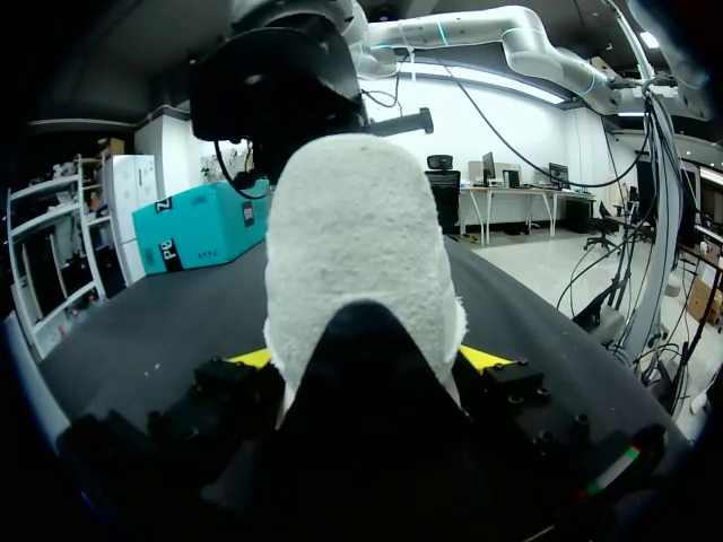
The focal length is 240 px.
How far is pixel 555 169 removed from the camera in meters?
2.654

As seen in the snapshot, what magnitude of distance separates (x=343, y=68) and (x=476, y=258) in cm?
27.7

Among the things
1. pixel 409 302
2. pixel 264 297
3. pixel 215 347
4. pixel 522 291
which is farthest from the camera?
pixel 264 297

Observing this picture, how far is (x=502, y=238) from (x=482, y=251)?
2.341 feet

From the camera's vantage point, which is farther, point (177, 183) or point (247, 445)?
point (177, 183)

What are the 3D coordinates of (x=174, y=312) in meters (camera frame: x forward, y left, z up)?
(0.222, 0.241, -0.058)

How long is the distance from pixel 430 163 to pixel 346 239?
2457 mm

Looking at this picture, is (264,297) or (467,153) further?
(467,153)

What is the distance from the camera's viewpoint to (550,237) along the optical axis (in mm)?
2792

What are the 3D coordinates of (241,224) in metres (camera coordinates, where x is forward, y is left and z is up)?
(0.452, 0.267, 0.089)

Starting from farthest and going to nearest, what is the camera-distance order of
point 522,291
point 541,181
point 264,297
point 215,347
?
point 541,181
point 264,297
point 522,291
point 215,347

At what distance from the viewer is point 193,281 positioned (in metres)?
0.325

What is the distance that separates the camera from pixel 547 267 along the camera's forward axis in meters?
1.892

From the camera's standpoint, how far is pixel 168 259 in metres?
0.379

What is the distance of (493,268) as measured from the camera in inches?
10.34

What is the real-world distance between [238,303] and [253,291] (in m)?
0.029

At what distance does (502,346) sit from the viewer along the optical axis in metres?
0.136

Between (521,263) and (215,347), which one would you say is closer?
(215,347)

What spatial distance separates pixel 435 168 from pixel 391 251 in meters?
2.454

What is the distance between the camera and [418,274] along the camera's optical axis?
63 millimetres

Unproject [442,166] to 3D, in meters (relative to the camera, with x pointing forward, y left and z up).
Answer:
(2.177, -0.763, 1.003)

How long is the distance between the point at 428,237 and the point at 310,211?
0.034 metres

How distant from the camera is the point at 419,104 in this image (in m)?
2.701
